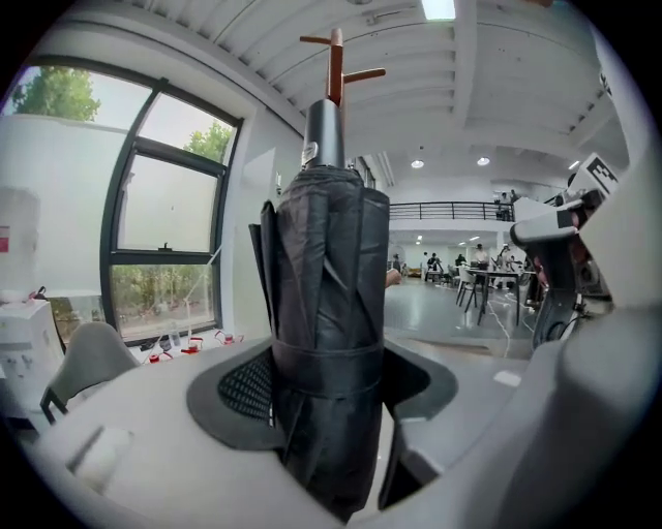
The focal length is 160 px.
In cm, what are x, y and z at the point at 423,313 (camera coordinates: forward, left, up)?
(237.1, -160.5, -88.4)

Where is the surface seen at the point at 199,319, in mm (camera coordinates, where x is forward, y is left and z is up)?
(1168, 1235, -545)

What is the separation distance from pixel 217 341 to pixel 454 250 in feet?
30.43

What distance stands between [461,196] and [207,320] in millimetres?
9336

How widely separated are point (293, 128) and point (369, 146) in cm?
117.9

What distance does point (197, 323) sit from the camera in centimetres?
114.3

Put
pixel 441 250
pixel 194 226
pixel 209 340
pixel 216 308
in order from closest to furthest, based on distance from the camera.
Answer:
pixel 209 340, pixel 194 226, pixel 216 308, pixel 441 250

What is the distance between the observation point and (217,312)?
128.3 centimetres

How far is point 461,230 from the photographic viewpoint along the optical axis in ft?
20.18

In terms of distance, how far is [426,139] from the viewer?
1693mm

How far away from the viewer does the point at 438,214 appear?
669.4 centimetres

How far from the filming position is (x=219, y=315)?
1.29m

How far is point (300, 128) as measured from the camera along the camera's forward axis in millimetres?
1658

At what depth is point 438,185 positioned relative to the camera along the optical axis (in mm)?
6167

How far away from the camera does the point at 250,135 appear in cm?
115.5

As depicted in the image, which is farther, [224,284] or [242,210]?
[224,284]

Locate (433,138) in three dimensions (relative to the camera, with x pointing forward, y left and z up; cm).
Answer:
(164.1, -149.4, 178.0)

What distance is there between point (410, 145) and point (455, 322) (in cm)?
271.3

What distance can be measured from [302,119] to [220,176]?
133.5 centimetres

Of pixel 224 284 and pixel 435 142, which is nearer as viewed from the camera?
pixel 224 284

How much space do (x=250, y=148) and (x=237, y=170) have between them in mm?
264

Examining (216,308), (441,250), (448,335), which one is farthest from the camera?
(441,250)

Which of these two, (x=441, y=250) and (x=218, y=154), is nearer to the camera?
(x=218, y=154)
